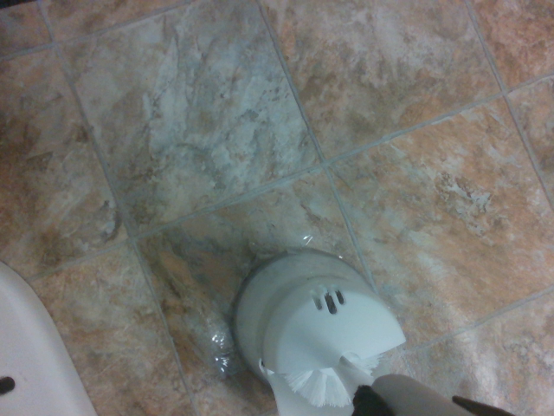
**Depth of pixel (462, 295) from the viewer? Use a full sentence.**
The distance between the lens and pixel (462, 295) is 0.518 metres.

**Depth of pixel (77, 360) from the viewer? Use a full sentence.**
The distance between the lens and pixel (77, 360) is 0.492 metres.

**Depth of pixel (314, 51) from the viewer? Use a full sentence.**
The distance between the lens and pixel (314, 51) is 0.529 metres.

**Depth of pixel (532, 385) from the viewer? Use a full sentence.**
The distance between the lens and pixel (532, 385) is 0.517 metres.

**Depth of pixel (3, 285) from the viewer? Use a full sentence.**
The distance between the lens and pixel (3, 285) is 0.476 metres.

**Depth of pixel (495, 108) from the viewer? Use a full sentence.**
The distance between the lens and pixel (495, 108) is 0.539 metres.

